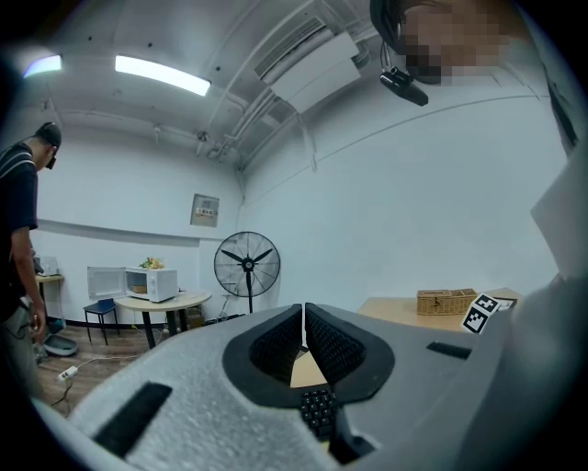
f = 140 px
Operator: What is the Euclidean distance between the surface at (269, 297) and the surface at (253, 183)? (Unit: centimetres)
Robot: Roughly 193.5 centimetres in a straight line.
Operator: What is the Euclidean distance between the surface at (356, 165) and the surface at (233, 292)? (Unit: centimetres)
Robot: Roughly 179.8 centimetres in a straight line.
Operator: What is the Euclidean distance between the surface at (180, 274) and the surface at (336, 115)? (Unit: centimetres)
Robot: Roughly 306.1 centimetres in a straight line.
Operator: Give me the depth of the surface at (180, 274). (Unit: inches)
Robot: About 69.1 inches from the camera.
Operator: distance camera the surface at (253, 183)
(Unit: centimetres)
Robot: Depth: 237.5 centimetres.
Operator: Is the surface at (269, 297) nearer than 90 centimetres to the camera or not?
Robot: nope
